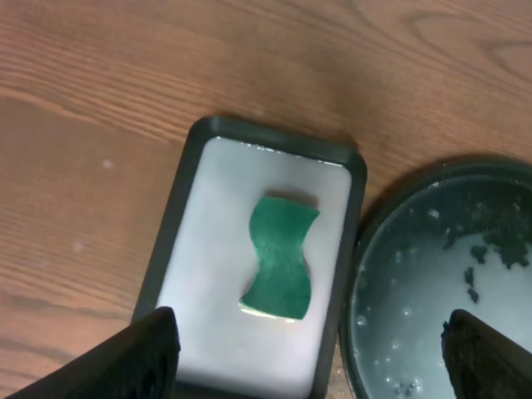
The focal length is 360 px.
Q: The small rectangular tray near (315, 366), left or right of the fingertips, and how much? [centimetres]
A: Right by 0.4 cm.
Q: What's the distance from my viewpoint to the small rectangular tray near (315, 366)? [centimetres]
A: 36.1 cm.
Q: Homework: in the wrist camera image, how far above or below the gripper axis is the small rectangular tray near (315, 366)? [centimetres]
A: Down by 23.7 cm.
